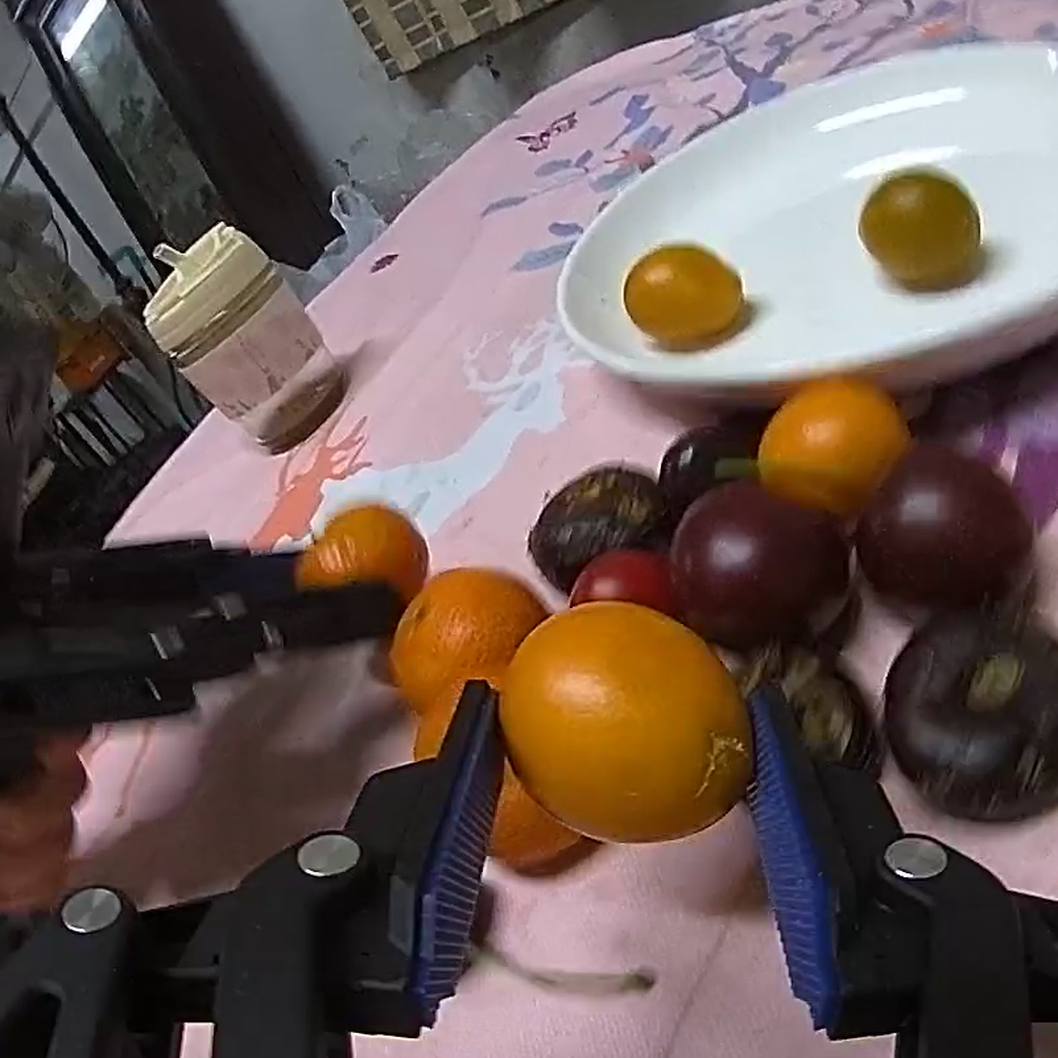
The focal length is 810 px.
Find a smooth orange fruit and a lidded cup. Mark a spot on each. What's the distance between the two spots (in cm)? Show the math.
Smooth orange fruit: pixel (627, 723), depth ≈ 10.9 cm
Lidded cup: pixel (244, 344), depth ≈ 40.1 cm
Gap across the image ≈ 23.6 cm
Depth gap = 40.1 − 10.9 = 29.2 cm
Straight-line distance = √(gap across the image² + depth gap²) = √(23.6² + 29.2²) = 37.5 cm
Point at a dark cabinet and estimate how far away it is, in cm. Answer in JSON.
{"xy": [119, 37], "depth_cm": 127.8}
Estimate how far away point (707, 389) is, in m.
0.23
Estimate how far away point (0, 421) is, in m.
0.17
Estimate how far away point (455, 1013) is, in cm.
14.9
